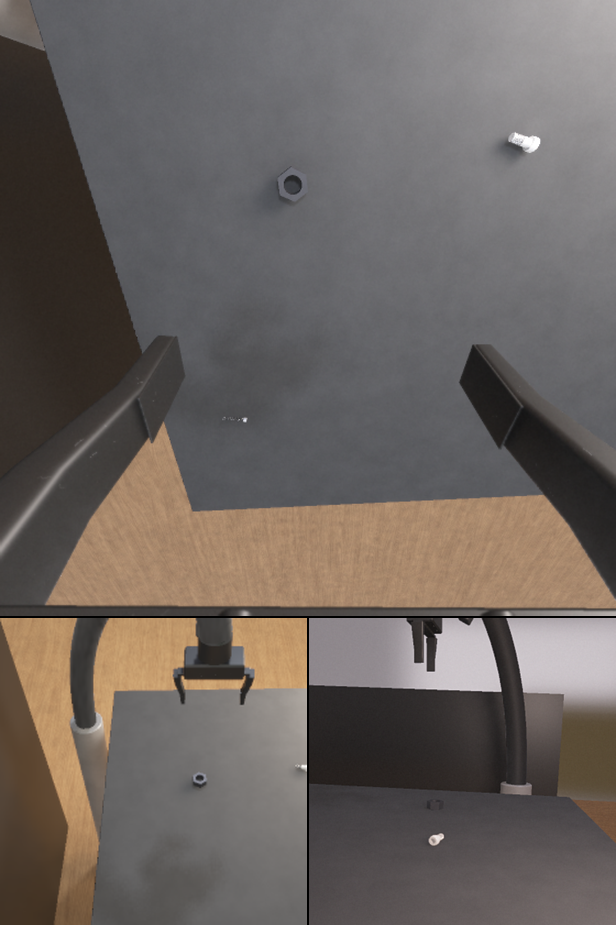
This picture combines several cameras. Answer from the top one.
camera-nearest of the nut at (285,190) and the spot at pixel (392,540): the nut at (285,190)
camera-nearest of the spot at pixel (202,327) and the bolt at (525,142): the bolt at (525,142)
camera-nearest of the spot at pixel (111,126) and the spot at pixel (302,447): the spot at pixel (111,126)
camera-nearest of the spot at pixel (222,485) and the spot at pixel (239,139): the spot at pixel (239,139)
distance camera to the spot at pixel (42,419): 627 millimeters
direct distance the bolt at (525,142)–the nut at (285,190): 270 millimeters
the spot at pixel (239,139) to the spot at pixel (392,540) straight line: 2651 millimeters
